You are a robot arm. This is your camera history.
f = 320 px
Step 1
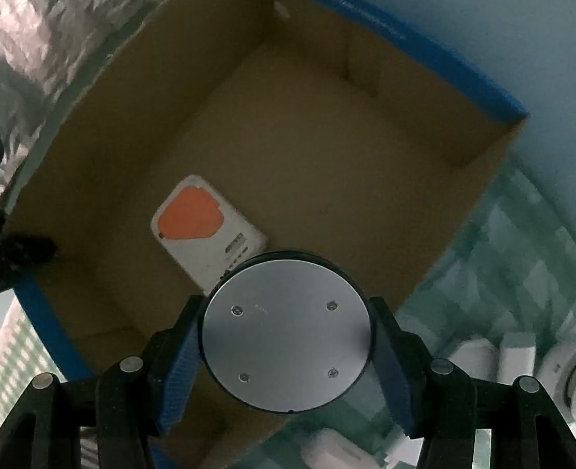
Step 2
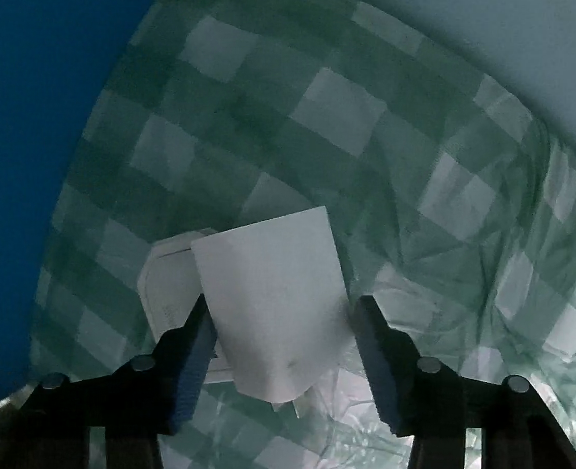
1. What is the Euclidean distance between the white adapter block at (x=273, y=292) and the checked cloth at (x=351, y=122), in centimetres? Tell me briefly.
That's roughly 8.1 centimeters.
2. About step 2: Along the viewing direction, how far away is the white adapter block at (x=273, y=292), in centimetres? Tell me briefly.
9.2 centimeters from the camera.
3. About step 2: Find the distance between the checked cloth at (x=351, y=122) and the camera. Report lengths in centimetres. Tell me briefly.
Around 12.8 centimeters.
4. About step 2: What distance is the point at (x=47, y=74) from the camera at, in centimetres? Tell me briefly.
The point at (x=47, y=74) sits about 10.0 centimeters away.
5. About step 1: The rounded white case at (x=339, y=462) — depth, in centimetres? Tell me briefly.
About 19.3 centimeters from the camera.
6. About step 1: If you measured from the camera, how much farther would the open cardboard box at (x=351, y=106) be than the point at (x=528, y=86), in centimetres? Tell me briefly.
Estimated 9.3 centimeters.
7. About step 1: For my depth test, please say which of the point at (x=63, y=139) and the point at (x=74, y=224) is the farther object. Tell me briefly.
The point at (x=74, y=224) is further away.
